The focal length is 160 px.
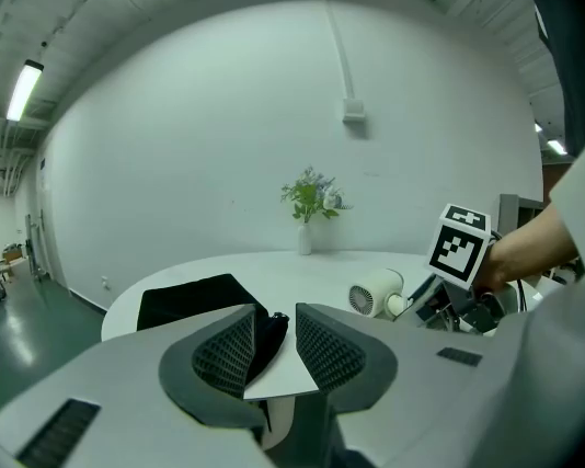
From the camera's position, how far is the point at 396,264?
1.760ft

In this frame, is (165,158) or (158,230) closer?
(165,158)

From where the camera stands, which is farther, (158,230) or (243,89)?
(158,230)

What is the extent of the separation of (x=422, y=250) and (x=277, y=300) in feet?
2.408

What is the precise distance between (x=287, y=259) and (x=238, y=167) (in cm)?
44.8

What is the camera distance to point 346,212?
0.682 m

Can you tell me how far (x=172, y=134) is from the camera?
2.114ft

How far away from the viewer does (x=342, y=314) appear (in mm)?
91

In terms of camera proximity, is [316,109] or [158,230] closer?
[316,109]

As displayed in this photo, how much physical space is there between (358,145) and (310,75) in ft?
1.319

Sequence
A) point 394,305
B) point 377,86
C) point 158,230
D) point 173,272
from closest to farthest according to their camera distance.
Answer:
point 394,305 < point 173,272 < point 377,86 < point 158,230

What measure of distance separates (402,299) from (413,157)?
2.257 feet

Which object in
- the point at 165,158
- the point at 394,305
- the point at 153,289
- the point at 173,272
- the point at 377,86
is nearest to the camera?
the point at 394,305

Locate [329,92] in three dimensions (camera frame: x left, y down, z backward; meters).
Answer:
(-0.177, -0.622, -0.590)

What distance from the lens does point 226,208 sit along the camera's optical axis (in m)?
0.701

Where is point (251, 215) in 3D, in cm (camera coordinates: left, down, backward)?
(17.9, -8.1, -70.1)

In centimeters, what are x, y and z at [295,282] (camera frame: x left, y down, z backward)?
(-0.9, 13.5, -45.4)

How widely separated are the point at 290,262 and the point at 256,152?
47.9 cm

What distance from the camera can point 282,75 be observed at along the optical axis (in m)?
0.578

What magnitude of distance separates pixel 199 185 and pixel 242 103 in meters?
0.437

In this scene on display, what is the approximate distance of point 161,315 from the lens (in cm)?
25.3

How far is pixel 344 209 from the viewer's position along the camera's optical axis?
0.681 metres

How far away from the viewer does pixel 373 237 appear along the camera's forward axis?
69.5 centimetres
